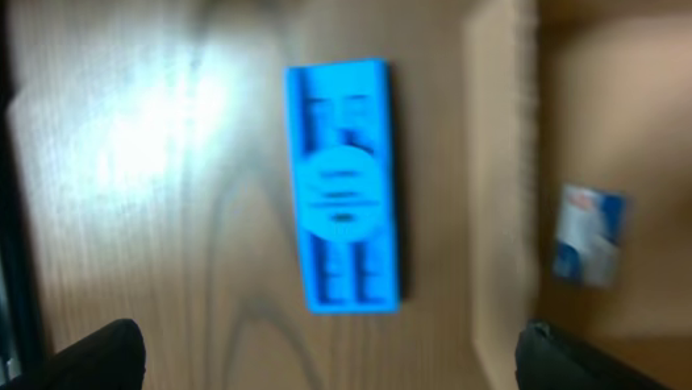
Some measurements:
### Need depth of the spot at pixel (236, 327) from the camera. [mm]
280 millimeters.

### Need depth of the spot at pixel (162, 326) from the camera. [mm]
285 millimeters.

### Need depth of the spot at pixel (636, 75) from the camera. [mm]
234 millimeters.

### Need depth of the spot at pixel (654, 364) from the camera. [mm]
235 millimeters.

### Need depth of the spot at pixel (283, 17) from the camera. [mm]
243 millimeters.

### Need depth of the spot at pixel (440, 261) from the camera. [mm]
261 millimeters.

